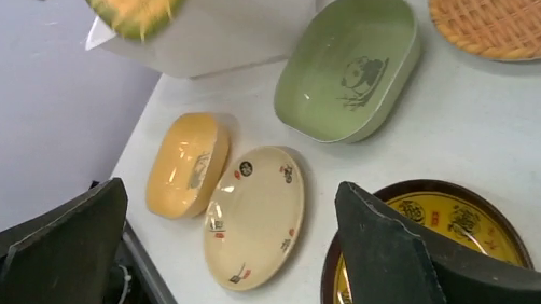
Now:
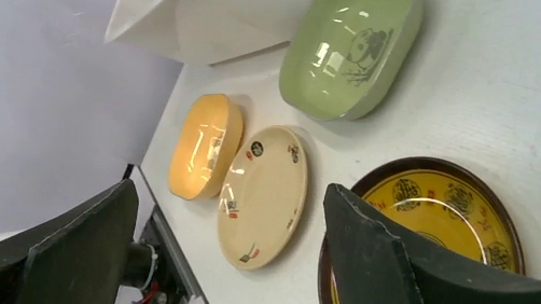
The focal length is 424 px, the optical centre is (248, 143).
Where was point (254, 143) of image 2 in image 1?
[243, 163]
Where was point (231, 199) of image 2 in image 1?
[217, 219]
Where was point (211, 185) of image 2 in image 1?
[194, 205]
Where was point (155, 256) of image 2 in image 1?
[128, 277]
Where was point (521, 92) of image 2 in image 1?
[519, 122]
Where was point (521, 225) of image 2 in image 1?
[525, 245]
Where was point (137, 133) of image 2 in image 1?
[105, 149]
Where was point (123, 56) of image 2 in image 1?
[96, 70]
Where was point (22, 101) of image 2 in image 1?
out of view
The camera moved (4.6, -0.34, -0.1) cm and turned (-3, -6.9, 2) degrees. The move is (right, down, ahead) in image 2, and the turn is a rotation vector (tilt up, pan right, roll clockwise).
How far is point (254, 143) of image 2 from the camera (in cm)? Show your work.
Same point in image 1: (243, 163)
Lens distortion: small
Without the rotation = (243, 163) rotated by (3, 6.9, -2) degrees = (295, 140)
Disparity in x = 295 - 254 = 41 px
Pixels from centre = 295 - 248 = 47 px
Depth = (focal length * move right - pixels from centre * move ahead) / disparity = (424 * 4.6 - 47 * (-0.1)) / 41 = (1950.4 - (-4.7)) / 41 = 1955.1 / 41 = 47.7 cm
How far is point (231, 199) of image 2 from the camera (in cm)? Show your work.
Same point in image 1: (217, 219)
Lens distortion: small
Without the rotation = (217, 219) rotated by (3, 6.9, -2) degrees = (270, 196)
Disparity in x = 270 - 231 = 39 px
Pixels from centre = 270 - 248 = 22 px
Depth = (focal length * move right - pixels from centre * move ahead) / disparity = (424 * 4.6 - 22 * (-0.1)) / 39 = (1950.4 - (-2.2)) / 39 = 1952.6 / 39 = 50.1 cm
